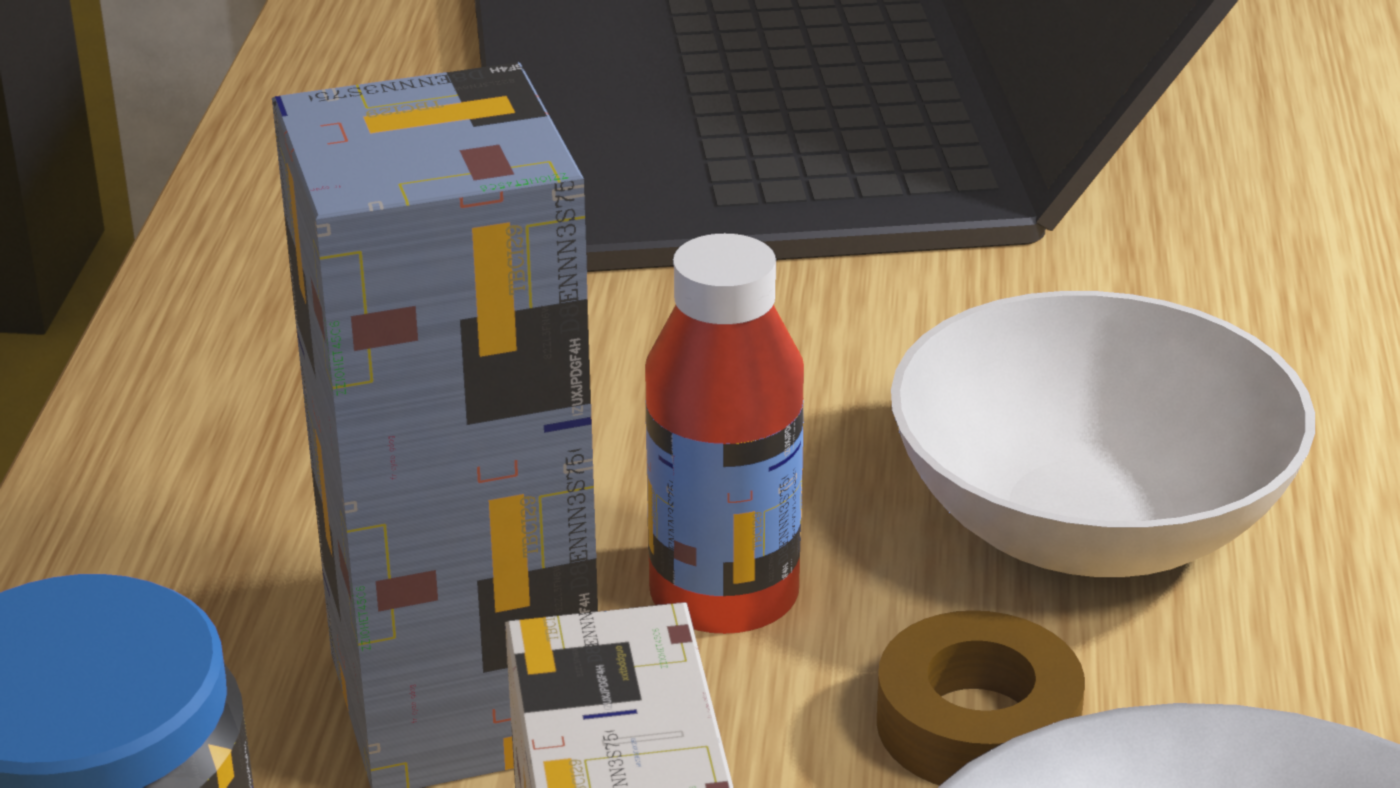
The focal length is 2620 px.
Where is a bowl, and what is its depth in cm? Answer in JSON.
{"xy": [1101, 428], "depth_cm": 89.9}
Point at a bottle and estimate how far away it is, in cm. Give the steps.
Location: (724, 442)
Endpoints: (724, 234), (724, 633)
Size in pixels = 633 - 234 = 399 px
True size ≈ 12.8 cm
Depth = focal length × true size / size in pixels = 2620 × 12.8 / 399 = 84.1 cm
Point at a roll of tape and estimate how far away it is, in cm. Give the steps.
Location: (971, 663)
Endpoints: (877, 729), (1060, 638)
Size in pixels = √((1060 - 877)² + (729 - 638)²) = 204 px
True size ≈ 6.3 cm
Depth = focal length × true size / size in pixels = 2620 × 6.3 / 204 = 80.9 cm
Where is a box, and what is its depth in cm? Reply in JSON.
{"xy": [440, 398], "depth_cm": 69.1}
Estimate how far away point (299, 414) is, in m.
0.923
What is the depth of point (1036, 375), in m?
0.902
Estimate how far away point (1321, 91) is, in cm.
112.3
